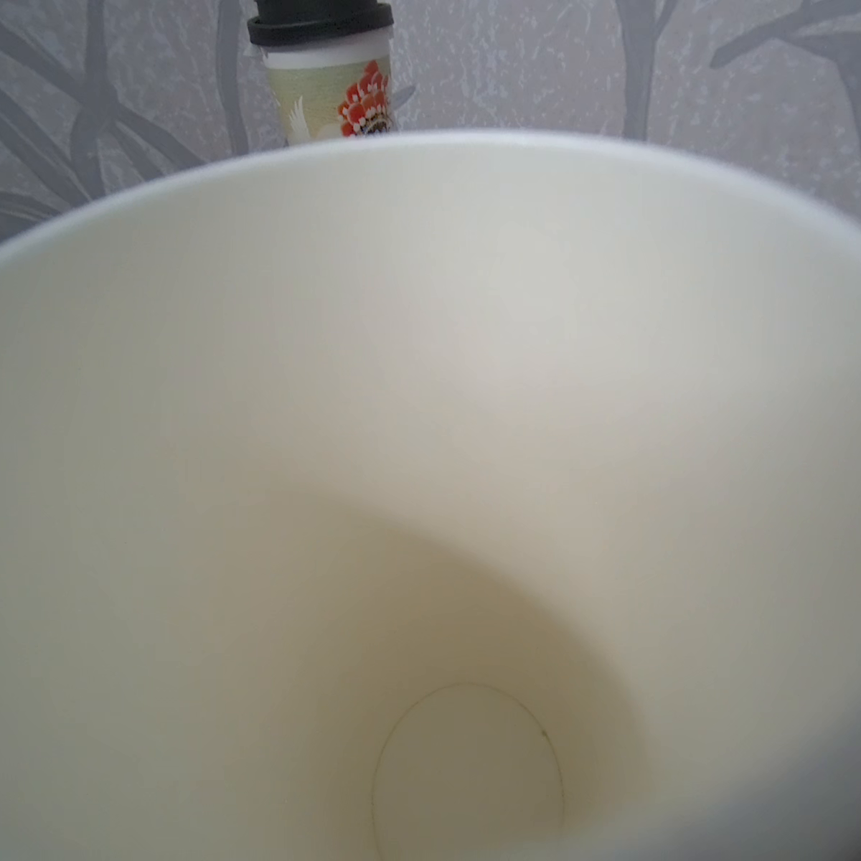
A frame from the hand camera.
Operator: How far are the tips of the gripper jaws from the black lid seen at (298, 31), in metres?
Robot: 0.34 m.
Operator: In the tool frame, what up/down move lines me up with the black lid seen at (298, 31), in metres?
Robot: 0.16 m up.
